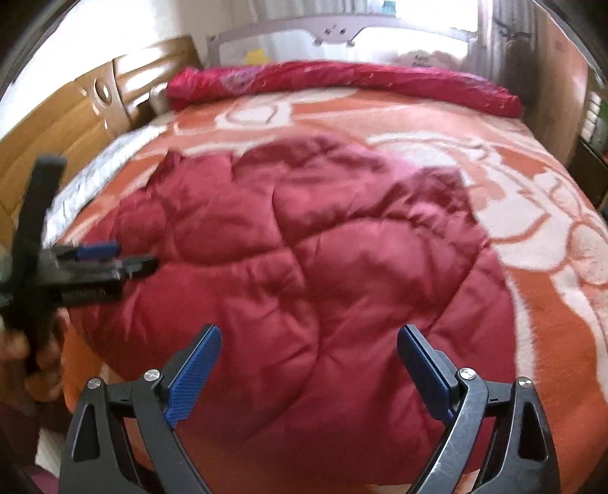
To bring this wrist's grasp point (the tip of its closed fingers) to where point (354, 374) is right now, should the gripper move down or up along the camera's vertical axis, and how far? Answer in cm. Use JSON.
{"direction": "down", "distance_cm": 2.3}

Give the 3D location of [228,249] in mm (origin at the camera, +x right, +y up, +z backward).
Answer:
(-55, 7, -154)

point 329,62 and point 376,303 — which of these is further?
point 329,62

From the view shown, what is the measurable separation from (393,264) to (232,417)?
0.433 feet

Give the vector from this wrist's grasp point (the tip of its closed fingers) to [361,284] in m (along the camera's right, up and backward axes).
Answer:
(0.030, 0.022, -0.005)

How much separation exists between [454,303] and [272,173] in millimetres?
191

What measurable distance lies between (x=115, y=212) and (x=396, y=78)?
1.045m

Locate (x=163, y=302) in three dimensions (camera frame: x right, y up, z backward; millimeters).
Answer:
(-97, -29, -133)

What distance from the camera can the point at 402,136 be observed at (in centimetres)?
45.9

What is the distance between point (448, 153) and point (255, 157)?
0.419 m

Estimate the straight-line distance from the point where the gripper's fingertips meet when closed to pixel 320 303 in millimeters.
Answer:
13

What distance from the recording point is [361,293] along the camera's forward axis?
0.432ft

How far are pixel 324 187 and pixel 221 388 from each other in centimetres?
16.7

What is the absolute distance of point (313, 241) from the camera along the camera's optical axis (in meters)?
0.155

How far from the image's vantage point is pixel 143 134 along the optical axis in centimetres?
67.5

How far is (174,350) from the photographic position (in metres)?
0.117

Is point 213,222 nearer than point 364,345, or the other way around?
point 364,345

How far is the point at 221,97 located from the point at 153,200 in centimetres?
100.8

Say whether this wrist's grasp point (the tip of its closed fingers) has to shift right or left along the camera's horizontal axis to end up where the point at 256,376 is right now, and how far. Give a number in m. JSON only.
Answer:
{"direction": "left", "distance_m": 0.029}

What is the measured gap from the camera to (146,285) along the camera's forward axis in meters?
0.144

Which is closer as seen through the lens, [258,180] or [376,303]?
[376,303]

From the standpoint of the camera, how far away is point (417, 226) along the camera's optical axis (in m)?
0.167

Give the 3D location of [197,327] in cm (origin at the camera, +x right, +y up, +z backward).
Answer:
(-6.6, -4.0, -12.3)

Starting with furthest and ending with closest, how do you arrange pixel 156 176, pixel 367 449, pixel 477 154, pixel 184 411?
pixel 477 154 → pixel 156 176 → pixel 367 449 → pixel 184 411

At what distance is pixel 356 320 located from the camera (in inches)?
4.91

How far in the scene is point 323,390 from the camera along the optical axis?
0.106 m

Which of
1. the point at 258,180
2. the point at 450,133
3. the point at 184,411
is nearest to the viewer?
the point at 184,411
